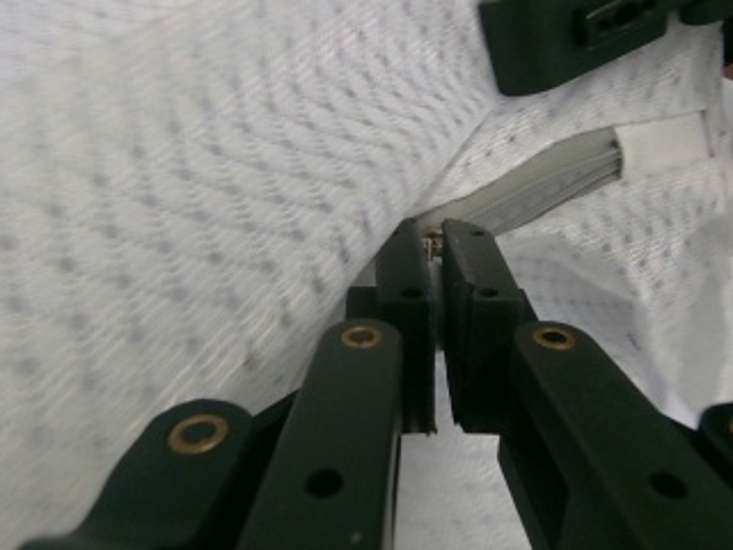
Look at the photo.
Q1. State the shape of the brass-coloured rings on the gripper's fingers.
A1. Round, like small rings

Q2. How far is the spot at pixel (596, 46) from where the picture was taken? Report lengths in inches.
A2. Around 5.3 in

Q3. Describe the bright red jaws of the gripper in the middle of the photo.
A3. The gripper's jaws aren't red; they are black or very dark.

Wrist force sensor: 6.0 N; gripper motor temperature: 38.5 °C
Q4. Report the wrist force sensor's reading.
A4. 6.0 N

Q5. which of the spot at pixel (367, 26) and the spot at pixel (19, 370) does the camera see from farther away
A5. The spot at pixel (367, 26)

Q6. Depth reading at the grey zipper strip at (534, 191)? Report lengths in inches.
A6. Around 5.8 in

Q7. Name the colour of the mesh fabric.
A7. White

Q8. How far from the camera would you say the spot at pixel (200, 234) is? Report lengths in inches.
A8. Around 4.4 in

